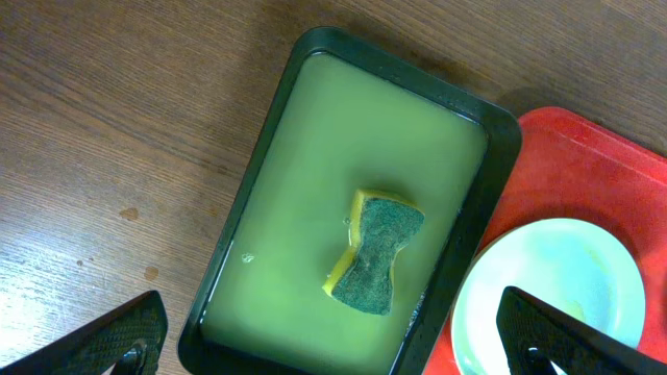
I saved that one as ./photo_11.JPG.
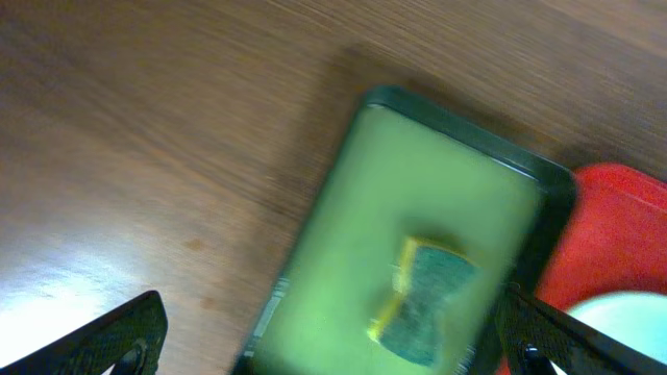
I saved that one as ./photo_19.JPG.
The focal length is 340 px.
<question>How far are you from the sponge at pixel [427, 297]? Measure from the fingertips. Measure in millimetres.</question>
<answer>194 millimeters.</answer>
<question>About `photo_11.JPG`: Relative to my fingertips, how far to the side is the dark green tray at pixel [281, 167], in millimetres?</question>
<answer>Left 43 millimeters.</answer>
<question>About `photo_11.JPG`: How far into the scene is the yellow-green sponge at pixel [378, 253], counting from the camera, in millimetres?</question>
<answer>267 millimeters.</answer>
